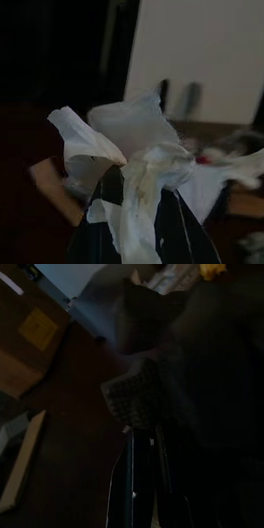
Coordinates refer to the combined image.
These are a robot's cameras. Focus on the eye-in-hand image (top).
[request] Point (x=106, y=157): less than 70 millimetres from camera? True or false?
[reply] False.
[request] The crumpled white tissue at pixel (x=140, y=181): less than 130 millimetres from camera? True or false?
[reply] True.
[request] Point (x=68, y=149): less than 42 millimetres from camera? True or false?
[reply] False.
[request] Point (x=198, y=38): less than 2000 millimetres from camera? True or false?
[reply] True.
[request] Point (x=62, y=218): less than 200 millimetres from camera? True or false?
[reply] False.
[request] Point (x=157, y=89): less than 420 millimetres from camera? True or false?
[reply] False.
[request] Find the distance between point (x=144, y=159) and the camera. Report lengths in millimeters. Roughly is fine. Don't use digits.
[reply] Eighty-seven millimetres.
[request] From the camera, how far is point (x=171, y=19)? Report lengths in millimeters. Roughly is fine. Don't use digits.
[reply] Eight hundred fifty-four millimetres.
